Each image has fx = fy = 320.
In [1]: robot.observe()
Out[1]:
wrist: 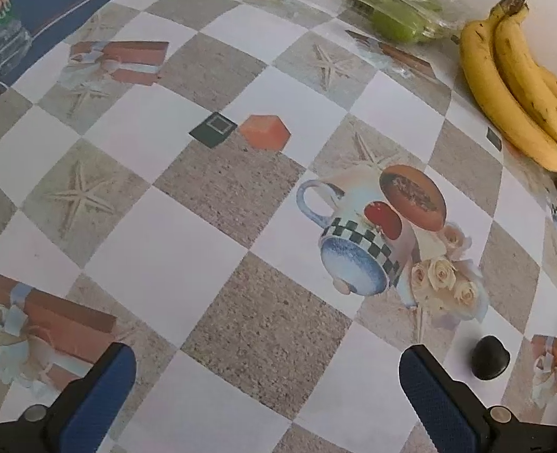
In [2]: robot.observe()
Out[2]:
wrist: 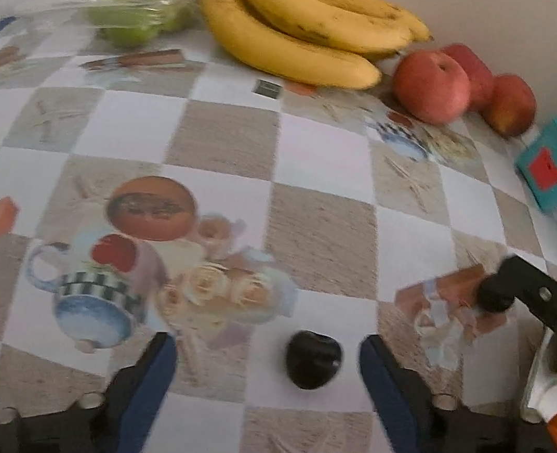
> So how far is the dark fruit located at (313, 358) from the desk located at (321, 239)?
roughly 2.8 inches
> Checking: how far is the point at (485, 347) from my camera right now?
roughly 6.7 inches
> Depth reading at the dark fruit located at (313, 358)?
roughly 5.1 inches
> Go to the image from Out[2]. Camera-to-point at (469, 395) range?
roughly 6.0 inches
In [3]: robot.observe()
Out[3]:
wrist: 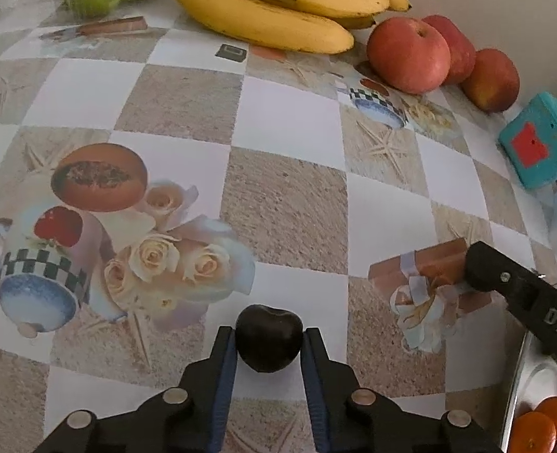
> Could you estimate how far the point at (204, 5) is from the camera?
roughly 7.6 inches
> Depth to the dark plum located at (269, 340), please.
roughly 4.3 inches
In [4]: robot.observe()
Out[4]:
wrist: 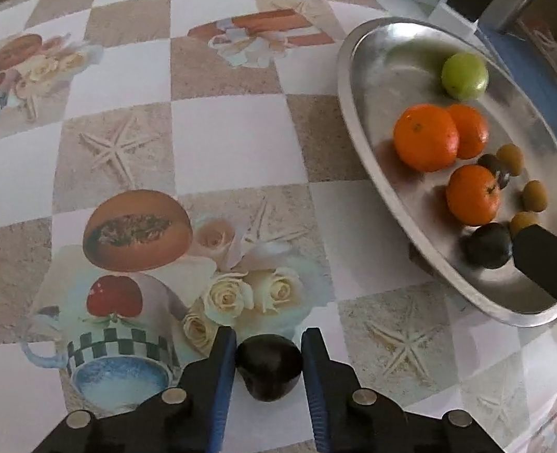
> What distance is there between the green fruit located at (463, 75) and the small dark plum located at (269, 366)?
roughly 9.4 inches
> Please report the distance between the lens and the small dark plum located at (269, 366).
roughly 4.2 inches
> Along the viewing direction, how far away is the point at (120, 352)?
roughly 4.6 inches
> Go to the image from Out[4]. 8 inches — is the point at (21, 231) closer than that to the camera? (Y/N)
Y
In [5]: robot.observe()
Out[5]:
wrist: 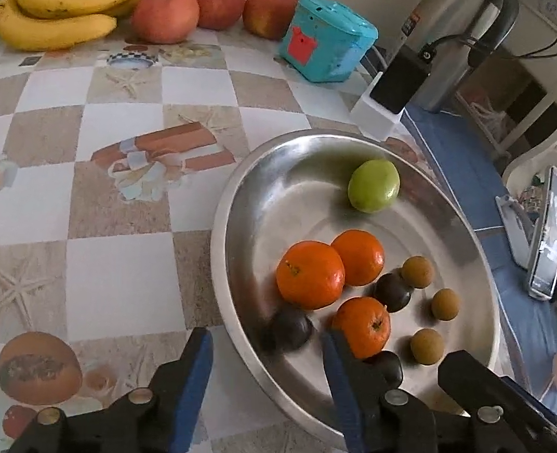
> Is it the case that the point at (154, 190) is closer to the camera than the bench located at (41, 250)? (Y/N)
N
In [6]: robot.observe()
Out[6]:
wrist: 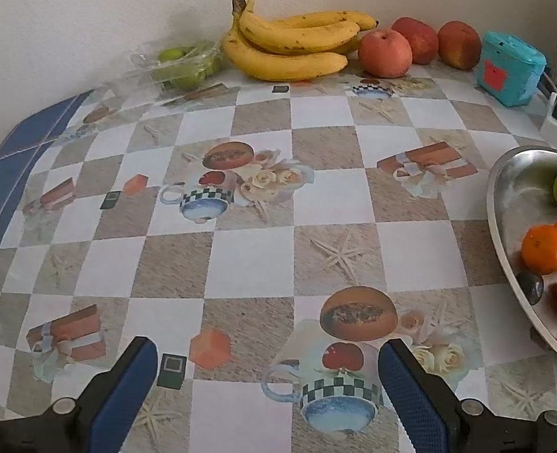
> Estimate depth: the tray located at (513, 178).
roughly 9.5 inches
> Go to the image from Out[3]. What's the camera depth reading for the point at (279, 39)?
roughly 8.3 inches
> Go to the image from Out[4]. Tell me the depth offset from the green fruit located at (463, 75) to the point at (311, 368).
roughly -4.0 inches
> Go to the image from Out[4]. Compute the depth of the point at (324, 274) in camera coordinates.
roughly 5.9 inches
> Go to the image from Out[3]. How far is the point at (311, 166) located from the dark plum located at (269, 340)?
roughly 4.0 inches
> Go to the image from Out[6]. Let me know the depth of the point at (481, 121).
roughly 12.4 inches
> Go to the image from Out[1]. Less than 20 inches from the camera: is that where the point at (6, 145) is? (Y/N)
Y
